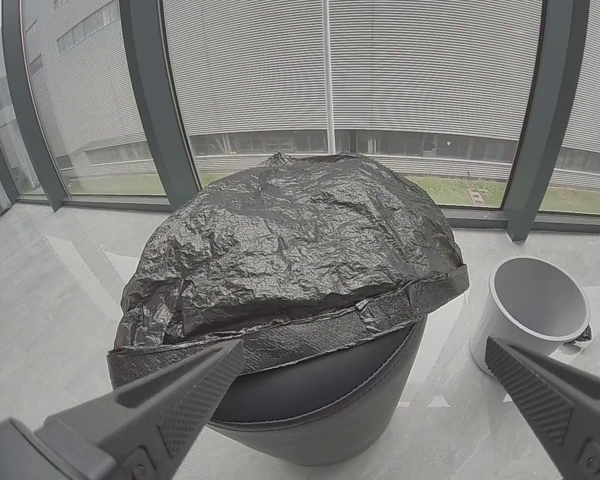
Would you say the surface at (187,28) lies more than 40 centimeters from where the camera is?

Yes.

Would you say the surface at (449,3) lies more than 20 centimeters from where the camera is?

Yes.

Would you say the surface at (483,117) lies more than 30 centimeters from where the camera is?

Yes.

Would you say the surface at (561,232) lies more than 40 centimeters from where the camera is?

Yes.

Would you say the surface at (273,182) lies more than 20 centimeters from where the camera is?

Yes.

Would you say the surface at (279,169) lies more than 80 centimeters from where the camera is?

No.

